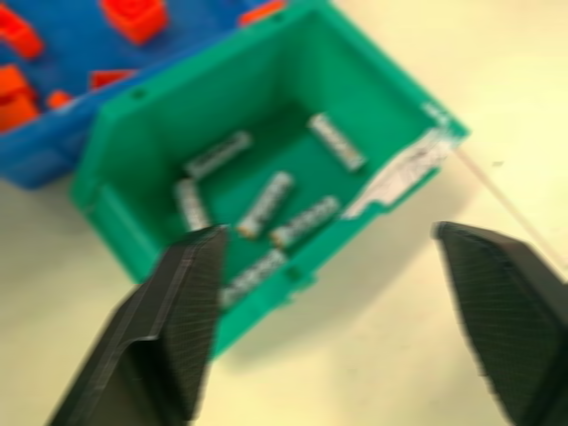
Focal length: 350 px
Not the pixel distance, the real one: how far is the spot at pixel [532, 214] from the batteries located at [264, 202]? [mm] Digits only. 206
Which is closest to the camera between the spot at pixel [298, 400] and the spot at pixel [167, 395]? spot at pixel [167, 395]
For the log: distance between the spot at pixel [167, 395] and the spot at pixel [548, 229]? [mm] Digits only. 297
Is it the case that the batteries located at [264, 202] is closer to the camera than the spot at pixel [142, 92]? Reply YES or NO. NO
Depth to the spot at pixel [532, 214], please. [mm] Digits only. 262
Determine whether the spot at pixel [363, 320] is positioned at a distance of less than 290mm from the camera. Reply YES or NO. YES
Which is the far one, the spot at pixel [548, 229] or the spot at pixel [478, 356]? spot at pixel [548, 229]
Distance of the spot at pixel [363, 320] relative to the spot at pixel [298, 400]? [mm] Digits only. 59
